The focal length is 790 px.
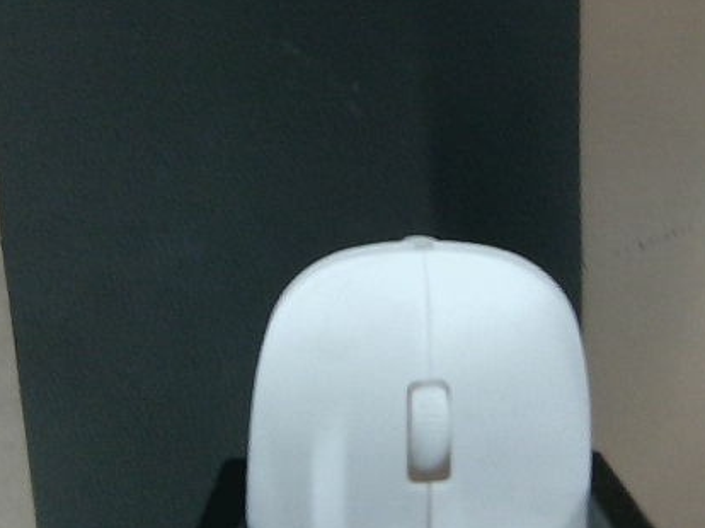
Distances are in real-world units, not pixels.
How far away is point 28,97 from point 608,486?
0.568 ft

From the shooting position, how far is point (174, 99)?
0.214 m

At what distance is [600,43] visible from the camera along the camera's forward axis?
215 millimetres

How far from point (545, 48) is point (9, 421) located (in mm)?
187

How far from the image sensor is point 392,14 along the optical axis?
8.28 inches

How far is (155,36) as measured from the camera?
210 millimetres

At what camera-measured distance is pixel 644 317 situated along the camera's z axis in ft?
0.765

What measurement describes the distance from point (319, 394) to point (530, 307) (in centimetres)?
4.1

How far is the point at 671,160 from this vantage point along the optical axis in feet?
0.731

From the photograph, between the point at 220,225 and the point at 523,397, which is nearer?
the point at 523,397

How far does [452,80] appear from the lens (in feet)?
0.705

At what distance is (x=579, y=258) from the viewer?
22.8 centimetres

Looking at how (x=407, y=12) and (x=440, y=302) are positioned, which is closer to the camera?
(x=440, y=302)

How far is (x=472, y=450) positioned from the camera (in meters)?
0.142

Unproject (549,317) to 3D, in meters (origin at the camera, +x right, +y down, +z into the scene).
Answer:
(0.036, 0.010, 0.146)

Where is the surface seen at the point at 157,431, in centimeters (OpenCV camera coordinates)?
(-5.7, 4.9, 23.6)

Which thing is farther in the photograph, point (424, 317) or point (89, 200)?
point (89, 200)

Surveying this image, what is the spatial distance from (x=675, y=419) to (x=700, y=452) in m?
0.014

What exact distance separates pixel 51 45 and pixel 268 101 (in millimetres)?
60

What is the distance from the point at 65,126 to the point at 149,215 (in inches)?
1.30

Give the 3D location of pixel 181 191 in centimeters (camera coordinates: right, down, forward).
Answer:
(-4.8, -2.0, 22.0)
